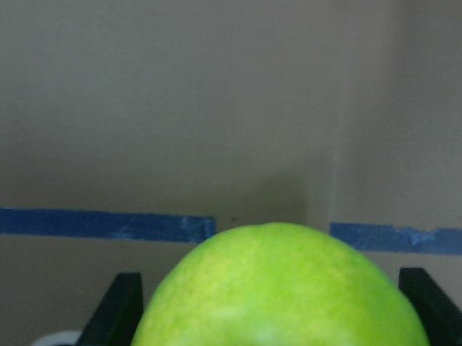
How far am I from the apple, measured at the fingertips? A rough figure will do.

Straight-line range from the fingertips to the apple: 2 in.

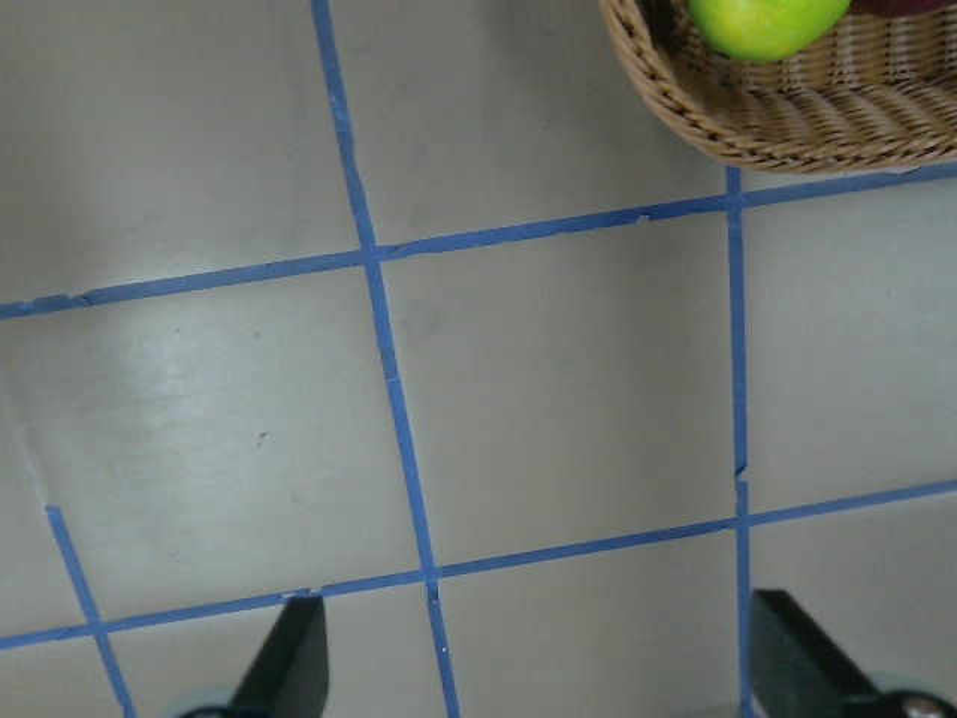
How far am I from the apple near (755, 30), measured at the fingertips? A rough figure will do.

Straight-line range from the fingertips to the apple near (755, 30): 12 in.

